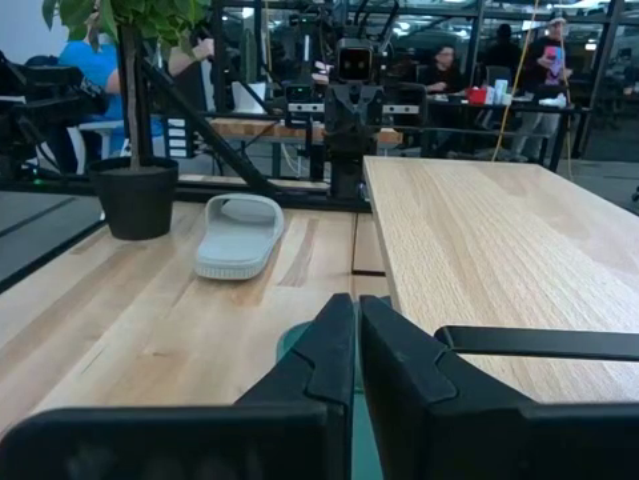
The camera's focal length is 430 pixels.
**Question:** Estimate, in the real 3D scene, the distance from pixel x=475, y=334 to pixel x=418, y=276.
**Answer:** approximately 5.3 cm

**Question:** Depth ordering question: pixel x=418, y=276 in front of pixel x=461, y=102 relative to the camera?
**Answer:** yep

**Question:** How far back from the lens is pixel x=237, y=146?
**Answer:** approximately 172.5 cm

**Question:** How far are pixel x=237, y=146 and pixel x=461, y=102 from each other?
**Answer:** approximately 302.8 cm

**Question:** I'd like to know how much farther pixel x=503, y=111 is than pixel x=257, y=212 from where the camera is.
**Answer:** approximately 349.0 cm

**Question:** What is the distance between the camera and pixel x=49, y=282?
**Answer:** approximately 48.8 cm

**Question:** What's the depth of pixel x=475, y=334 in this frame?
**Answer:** approximately 16.3 cm

